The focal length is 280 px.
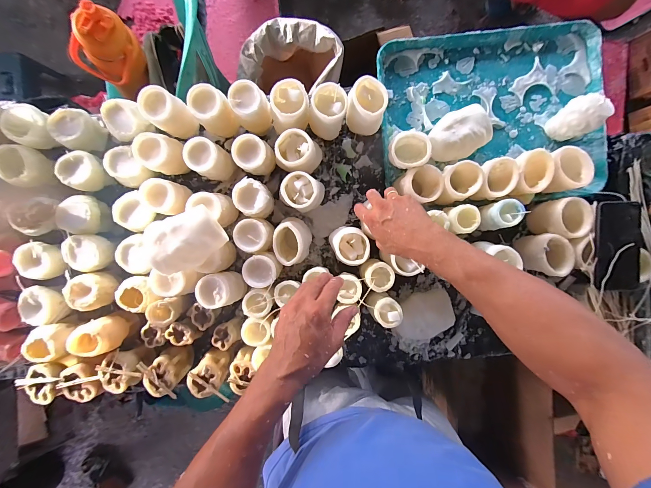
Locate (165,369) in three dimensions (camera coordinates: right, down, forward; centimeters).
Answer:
(-29.0, 22.6, 50.7)

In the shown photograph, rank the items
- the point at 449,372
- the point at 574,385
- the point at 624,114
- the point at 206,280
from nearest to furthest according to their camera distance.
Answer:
the point at 574,385 < the point at 206,280 < the point at 449,372 < the point at 624,114

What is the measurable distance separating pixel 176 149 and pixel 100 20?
424 millimetres

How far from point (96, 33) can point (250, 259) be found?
25.64 inches

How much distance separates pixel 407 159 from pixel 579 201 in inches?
12.38

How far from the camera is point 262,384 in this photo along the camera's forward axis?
0.328 meters

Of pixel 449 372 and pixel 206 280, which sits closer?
pixel 206 280

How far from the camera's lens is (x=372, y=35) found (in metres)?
1.046

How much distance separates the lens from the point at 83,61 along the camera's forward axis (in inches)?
27.43

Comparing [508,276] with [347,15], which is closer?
[508,276]

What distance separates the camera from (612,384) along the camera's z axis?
0.832ft

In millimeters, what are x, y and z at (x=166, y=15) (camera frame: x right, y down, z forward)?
(-701, -1008, 1236)

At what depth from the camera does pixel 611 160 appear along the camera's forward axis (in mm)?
555

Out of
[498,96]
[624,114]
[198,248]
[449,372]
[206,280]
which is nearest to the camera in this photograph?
[198,248]

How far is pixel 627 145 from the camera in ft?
1.741

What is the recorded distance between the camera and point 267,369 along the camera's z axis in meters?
0.336

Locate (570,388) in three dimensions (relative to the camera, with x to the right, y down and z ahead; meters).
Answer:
(0.253, 0.149, 0.289)

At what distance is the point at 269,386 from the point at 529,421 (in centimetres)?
78.3

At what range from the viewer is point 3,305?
55.2 cm

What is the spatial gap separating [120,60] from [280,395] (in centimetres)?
84.5

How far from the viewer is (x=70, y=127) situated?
0.518m

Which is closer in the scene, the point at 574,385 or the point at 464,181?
the point at 574,385

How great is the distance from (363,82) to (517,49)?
1.166ft
